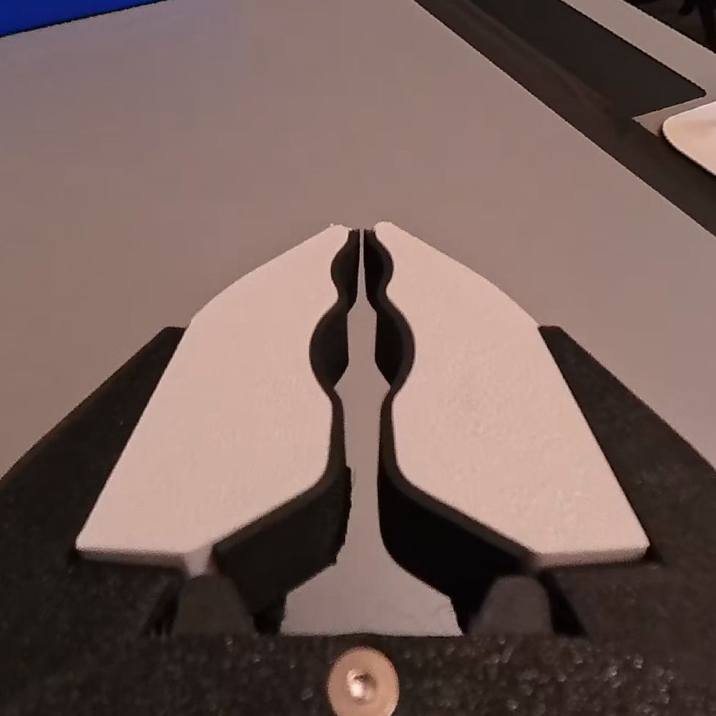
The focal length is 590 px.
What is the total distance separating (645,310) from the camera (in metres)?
0.29

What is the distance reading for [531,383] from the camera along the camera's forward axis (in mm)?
86

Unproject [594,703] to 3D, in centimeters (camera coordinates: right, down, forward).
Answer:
(1.9, 2.7, 5.3)

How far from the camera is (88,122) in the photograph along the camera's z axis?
1.097 feet

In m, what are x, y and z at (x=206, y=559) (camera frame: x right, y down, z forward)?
(-0.016, 0.021, 0.067)

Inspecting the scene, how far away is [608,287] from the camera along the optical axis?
298 mm

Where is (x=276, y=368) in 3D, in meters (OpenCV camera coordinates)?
(-0.012, 0.001, 0.089)

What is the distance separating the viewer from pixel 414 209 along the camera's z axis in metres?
0.32

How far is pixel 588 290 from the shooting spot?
29.5 centimetres

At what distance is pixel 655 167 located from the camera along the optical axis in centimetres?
36.1

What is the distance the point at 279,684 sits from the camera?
5.4 cm

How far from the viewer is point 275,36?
41.3 centimetres
